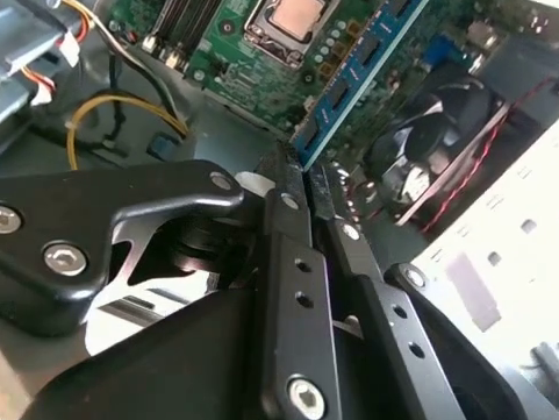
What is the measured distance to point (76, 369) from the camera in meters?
0.064

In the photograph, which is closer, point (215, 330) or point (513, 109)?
point (215, 330)

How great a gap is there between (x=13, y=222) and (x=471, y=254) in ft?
1.359

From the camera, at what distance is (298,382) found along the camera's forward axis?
68 mm

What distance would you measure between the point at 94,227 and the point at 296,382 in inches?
1.76

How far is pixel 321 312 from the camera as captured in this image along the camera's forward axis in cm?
8.6

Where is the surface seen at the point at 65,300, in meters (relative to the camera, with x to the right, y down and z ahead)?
(-0.033, 0.014, 0.069)

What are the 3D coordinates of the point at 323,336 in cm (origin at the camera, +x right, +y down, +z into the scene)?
(0.7, 2.2, 8.0)

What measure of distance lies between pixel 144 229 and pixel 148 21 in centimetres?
28.7

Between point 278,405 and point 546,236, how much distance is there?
1.616ft

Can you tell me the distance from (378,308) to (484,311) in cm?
31.3

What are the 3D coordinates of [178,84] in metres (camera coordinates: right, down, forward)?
(-0.083, -0.103, 0.371)

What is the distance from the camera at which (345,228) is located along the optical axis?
0.128m

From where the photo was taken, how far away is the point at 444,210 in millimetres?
269

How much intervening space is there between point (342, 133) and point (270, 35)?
4.06 inches

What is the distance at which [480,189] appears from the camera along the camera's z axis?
260mm

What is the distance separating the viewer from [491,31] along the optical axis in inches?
13.14

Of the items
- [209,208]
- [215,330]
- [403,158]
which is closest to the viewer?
[215,330]

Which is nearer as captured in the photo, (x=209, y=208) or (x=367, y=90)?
(x=209, y=208)

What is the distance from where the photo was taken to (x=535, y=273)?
510mm

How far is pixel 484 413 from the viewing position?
9.7 centimetres

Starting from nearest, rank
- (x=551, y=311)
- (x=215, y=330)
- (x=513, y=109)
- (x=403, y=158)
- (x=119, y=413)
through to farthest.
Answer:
(x=119, y=413), (x=215, y=330), (x=513, y=109), (x=403, y=158), (x=551, y=311)

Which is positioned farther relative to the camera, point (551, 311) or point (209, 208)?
point (551, 311)
